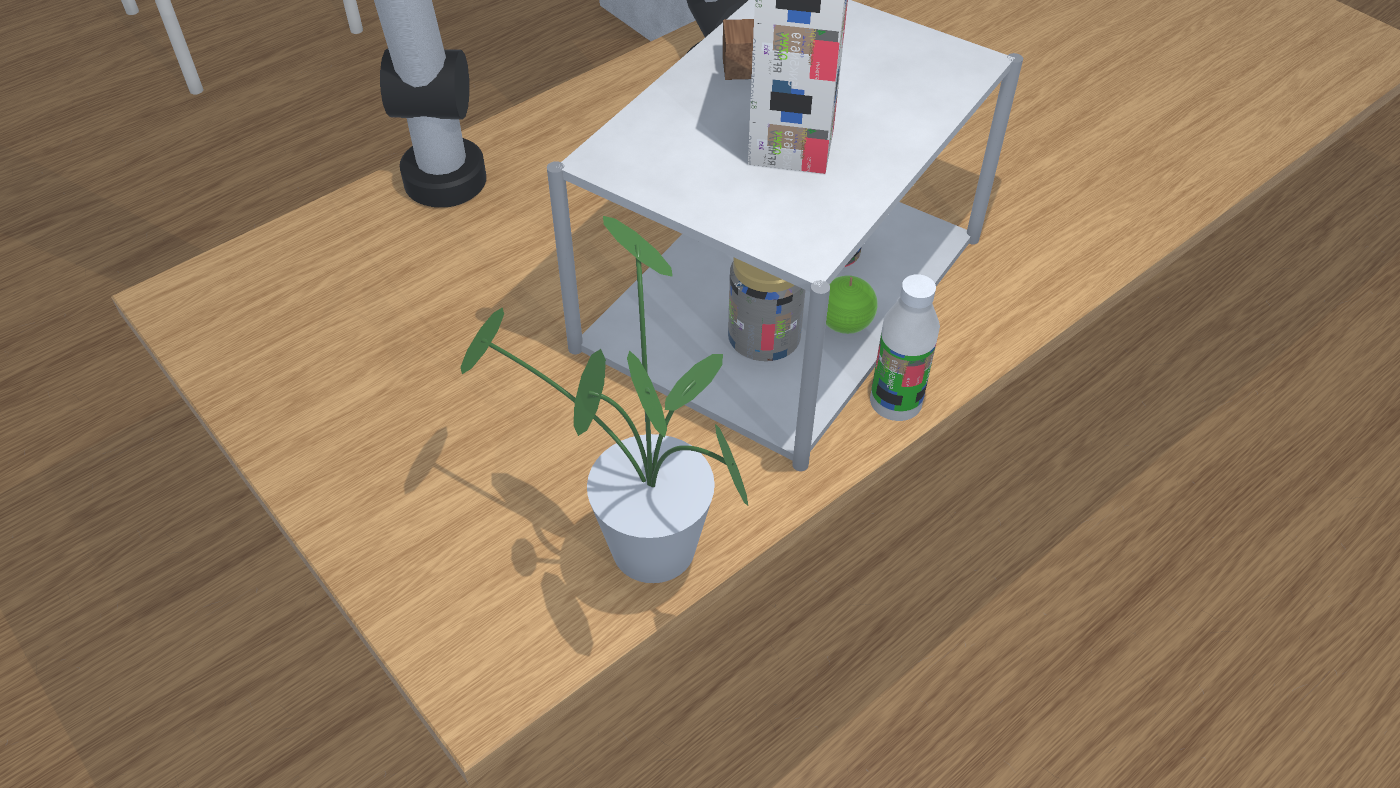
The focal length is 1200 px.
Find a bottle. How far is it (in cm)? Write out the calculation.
Position in the image: (906, 351)
Endpoints: (879, 342), (933, 352)
Span in pixels = √((933 − 879)² + (352 − 342)²) = 55 px
True span ≈ 5.0 cm
Distance from the camera = focal length × true span / span in pixels = 1200 × 5.0 / 55 = 109.1 cm
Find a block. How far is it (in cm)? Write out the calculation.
Position in the image: (738, 48)
Endpoints: (736, 79), (738, 19)
Span in pixels = √((738 − 736)² + (79 − 19)²) = 60 px
True span ≈ 5.5 cm
Distance from the camera = focal length × true span / span in pixels = 1200 × 5.5 / 60 = 110.0 cm
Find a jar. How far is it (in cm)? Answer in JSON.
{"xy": [763, 313], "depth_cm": 115.6}
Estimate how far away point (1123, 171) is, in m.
1.43
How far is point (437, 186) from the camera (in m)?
1.35
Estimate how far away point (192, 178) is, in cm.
240.3
